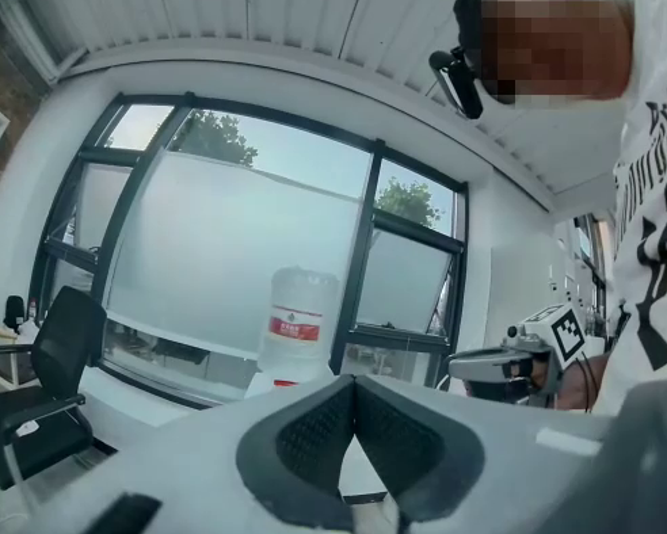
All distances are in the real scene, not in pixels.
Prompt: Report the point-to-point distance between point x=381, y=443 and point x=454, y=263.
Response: 1.77 metres

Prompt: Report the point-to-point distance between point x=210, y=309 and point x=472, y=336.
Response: 1.80 metres

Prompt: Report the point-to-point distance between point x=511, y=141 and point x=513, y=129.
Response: 0.14 metres

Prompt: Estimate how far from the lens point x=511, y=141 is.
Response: 1.28 metres

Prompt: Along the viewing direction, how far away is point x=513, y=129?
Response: 1.17 metres

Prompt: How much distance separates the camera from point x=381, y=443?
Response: 0.07 metres

